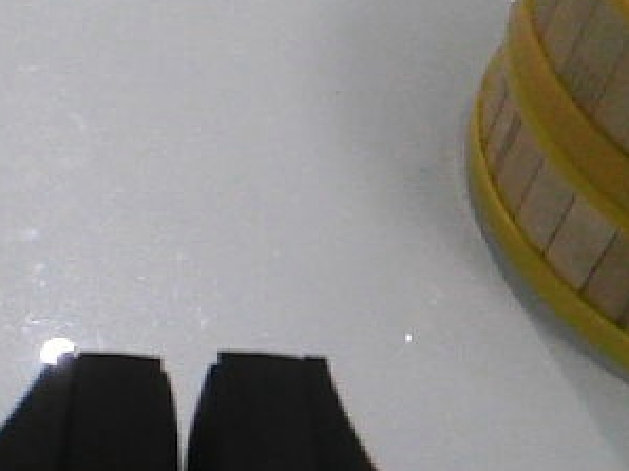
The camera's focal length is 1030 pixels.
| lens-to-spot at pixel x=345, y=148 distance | 42 cm |
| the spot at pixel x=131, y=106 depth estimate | 42 cm |
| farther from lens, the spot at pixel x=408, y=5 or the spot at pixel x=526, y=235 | the spot at pixel x=408, y=5 |
